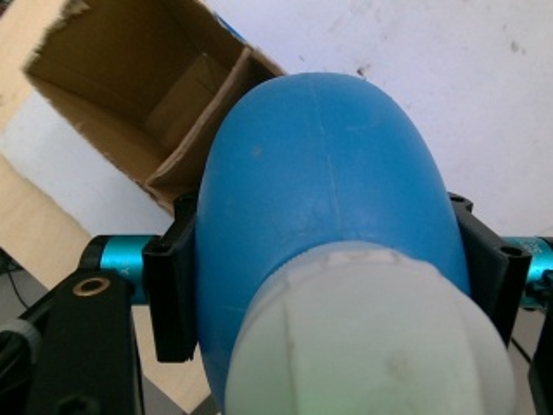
Query: Of the point at <213, 70> and the point at <118, 246>, which has the smaller depth?
Result: point at <118, 246>
Query: Of the point at <223, 329> and the point at <7, 182>, which has the smaller depth?
Result: point at <223, 329>
Query: Need depth of the point at <275, 159> from the camera. (in millimeters) Leave out the unit.
Result: 85
Query: What's the depth to the point at <215, 236>, in millimeters? Leave out the unit.
Result: 86
Query: how far away is the point at <21, 370> from the camera in this shot
(in millimeters) Leave out the unit.
Result: 68
